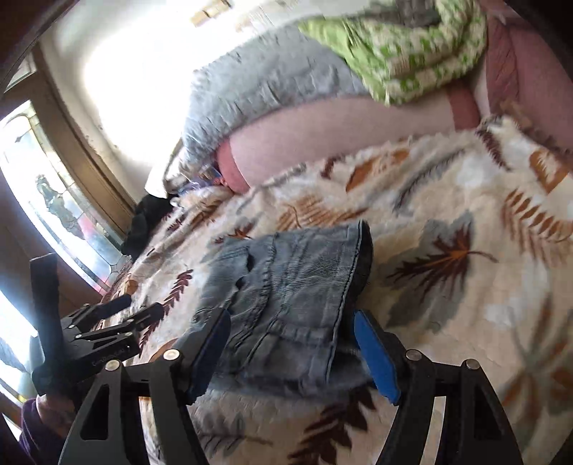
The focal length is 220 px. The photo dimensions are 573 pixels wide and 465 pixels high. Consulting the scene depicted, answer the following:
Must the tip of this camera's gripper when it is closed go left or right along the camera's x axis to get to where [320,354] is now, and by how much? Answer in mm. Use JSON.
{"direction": "right", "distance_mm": 20}

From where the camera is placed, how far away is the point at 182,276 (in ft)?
1.429

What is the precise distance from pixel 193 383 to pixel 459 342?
0.656ft

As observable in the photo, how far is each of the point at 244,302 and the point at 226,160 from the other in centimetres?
54.7

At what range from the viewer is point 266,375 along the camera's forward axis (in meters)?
0.145

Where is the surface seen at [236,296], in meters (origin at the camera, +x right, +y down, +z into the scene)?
(-0.061, 0.051, 0.244)

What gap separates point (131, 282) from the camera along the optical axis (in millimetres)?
510

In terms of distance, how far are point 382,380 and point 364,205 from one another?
0.289 m

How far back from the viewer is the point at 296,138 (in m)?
0.520

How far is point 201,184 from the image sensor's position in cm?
69.3

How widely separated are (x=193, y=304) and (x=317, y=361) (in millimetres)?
283

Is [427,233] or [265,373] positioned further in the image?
[427,233]

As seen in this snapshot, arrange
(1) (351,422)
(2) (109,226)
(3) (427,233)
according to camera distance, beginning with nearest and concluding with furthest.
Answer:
(1) (351,422) < (3) (427,233) < (2) (109,226)

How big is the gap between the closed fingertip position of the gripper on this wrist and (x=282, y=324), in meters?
0.055

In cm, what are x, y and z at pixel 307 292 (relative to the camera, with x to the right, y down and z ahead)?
(1.4, 3.5, 18.5)

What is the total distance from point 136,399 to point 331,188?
0.414 meters

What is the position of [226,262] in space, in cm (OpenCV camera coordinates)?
(-8.9, 1.4, 29.7)

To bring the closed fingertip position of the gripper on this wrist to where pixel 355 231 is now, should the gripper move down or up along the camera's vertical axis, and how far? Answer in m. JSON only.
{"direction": "up", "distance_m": 0.056}

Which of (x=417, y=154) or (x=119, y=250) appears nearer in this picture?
(x=417, y=154)

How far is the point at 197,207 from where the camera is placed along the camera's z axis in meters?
0.650

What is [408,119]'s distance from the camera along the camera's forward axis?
39.7cm

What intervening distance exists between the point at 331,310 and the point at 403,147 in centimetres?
41.5

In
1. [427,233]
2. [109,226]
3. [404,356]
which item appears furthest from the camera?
[109,226]

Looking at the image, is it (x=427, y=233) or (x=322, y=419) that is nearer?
(x=322, y=419)

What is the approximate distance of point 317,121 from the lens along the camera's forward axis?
0.480 meters

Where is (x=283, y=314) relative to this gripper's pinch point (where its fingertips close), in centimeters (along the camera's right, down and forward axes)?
(-0.7, 1.8, 5.7)

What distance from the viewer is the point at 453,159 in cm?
29.2
